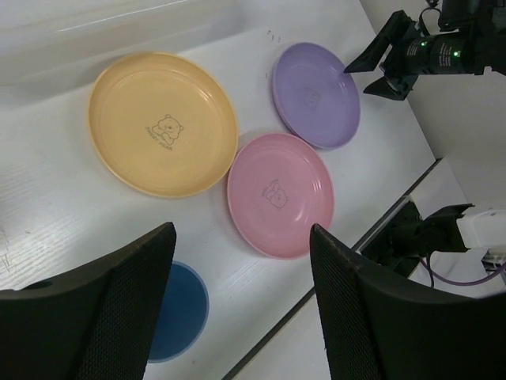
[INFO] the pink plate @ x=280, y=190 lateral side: right
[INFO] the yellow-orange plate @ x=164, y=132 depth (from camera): 422 millimeters
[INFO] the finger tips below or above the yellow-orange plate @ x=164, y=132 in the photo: below
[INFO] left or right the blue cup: left
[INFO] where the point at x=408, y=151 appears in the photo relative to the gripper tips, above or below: above
